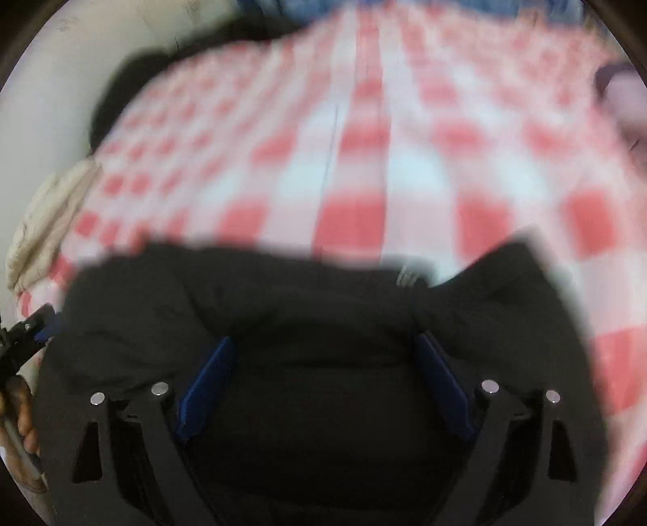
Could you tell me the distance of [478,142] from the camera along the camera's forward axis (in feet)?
0.750

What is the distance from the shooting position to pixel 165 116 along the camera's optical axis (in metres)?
0.504

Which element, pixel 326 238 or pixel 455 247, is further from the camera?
pixel 326 238

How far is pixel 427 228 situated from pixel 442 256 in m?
0.031

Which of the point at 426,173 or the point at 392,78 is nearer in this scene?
the point at 426,173

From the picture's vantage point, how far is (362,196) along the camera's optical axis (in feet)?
0.798

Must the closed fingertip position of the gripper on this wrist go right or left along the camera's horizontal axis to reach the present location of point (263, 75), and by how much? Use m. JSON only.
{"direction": "left", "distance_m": 0.166}

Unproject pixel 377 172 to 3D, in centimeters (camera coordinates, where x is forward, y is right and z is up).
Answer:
(25.4, 5.8, 10.8)

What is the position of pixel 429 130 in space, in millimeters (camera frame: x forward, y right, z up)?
(262, 134, 181)

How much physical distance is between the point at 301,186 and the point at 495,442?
0.277 meters

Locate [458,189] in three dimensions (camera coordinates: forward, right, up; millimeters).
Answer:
(215, 134, 82)

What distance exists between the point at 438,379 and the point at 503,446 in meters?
0.049

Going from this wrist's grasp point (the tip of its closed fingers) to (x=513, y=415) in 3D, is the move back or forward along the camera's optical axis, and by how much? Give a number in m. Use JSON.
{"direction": "back", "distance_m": 0.077}

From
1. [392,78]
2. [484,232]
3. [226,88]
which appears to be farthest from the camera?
[226,88]

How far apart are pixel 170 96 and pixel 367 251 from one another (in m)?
0.805

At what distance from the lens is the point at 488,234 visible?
187 millimetres

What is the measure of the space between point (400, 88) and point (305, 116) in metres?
0.175

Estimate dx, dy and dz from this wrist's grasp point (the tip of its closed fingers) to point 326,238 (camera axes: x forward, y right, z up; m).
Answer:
(0.102, 0.001, 0.067)

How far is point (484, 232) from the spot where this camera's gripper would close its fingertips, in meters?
0.170

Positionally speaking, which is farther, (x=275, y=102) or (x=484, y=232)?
(x=275, y=102)

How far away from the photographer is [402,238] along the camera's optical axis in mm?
212

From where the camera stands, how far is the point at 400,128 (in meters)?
0.279

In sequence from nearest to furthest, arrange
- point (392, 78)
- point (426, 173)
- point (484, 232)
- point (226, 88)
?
point (484, 232), point (426, 173), point (392, 78), point (226, 88)

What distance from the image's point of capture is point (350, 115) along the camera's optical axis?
0.323 meters

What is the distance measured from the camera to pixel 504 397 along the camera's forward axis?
0.061 metres

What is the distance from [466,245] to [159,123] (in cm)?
77.4

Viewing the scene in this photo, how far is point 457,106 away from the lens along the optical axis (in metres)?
0.267
